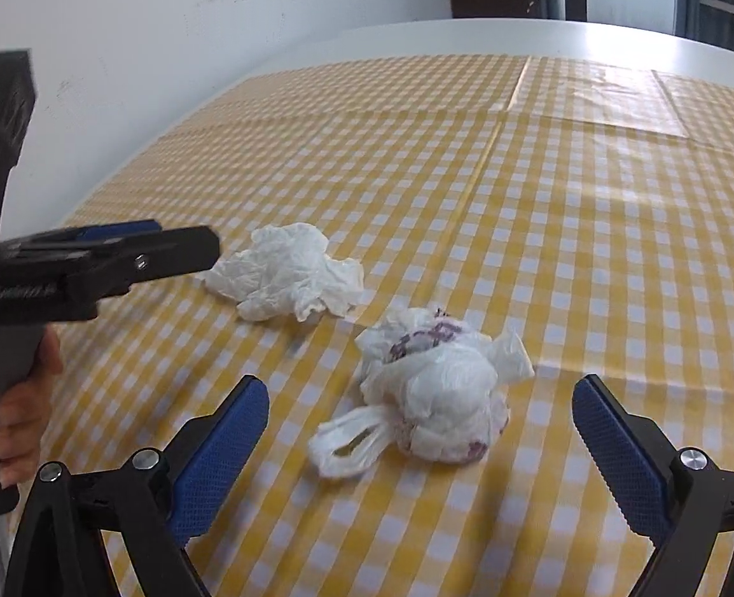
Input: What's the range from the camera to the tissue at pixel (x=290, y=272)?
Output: 8.2 inches
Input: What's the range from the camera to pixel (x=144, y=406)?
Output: 8.0 inches
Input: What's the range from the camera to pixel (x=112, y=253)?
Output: 4.2 inches
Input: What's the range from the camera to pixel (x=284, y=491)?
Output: 6.1 inches
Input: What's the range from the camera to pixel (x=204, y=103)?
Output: 26.4 inches
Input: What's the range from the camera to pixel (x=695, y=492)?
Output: 1.9 inches
